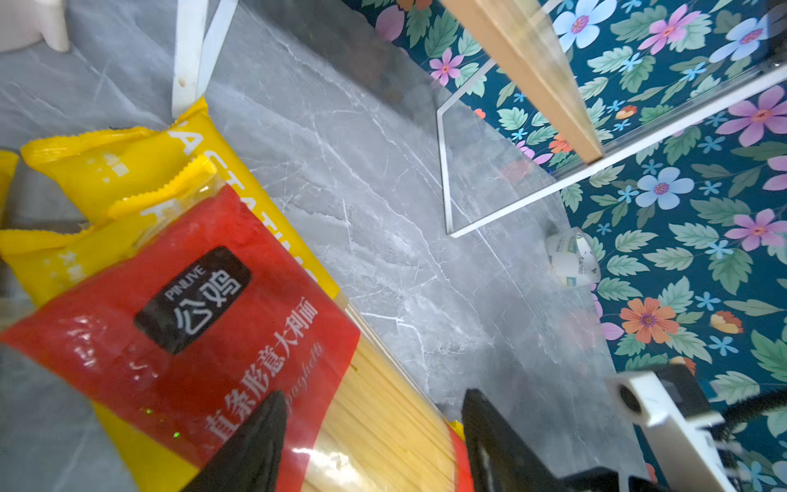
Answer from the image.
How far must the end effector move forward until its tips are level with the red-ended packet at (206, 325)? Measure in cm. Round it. 3
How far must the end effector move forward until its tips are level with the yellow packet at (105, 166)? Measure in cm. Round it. 8
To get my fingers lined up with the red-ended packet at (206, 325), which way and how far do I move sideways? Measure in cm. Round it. left: 7
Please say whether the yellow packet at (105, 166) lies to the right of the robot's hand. Nope
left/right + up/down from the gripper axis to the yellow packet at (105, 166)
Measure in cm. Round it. left: 14 and up: 6
